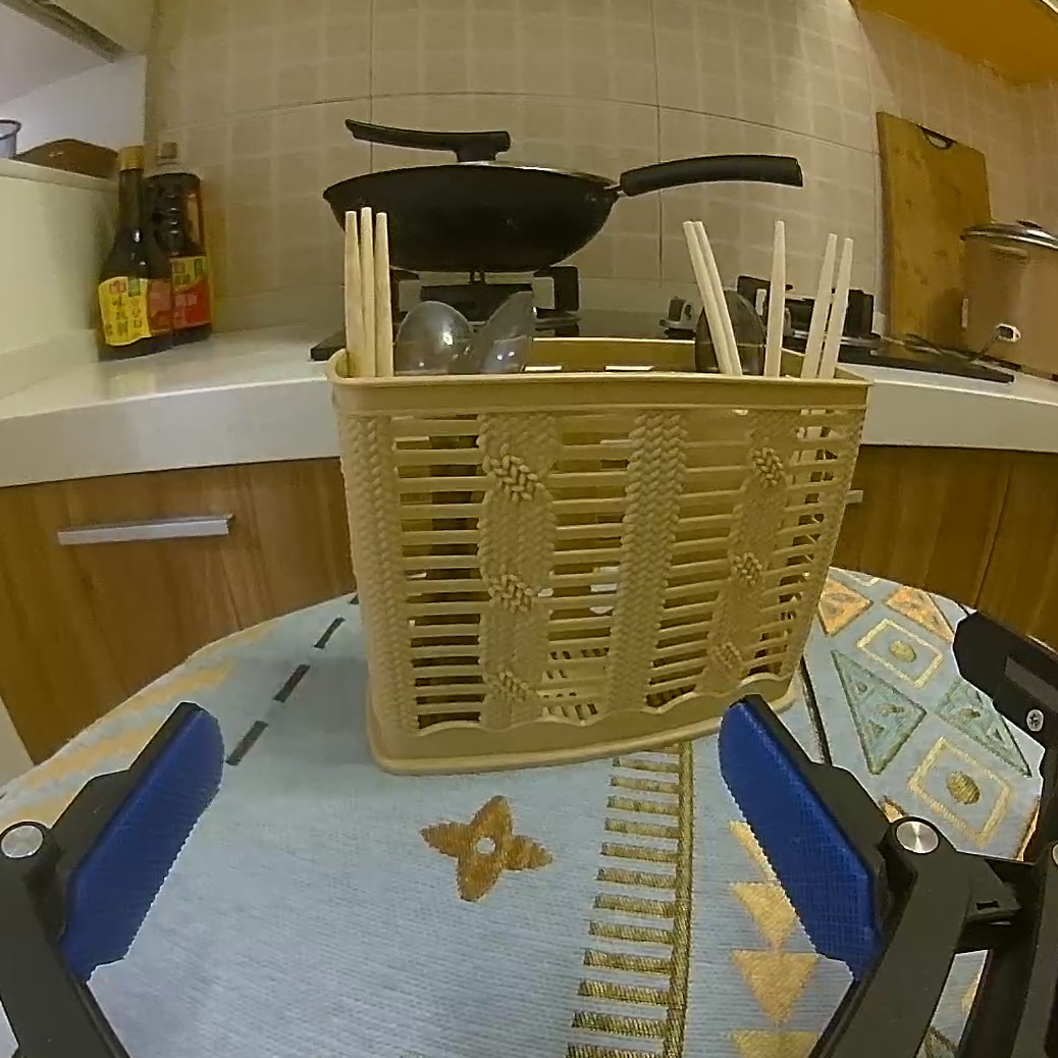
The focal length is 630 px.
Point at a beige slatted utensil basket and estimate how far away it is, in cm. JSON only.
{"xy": [594, 546], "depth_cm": 19.4}
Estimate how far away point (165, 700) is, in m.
0.26
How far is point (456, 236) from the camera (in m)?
0.56
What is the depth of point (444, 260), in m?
0.59
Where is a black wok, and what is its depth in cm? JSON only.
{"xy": [470, 215], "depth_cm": 53.2}
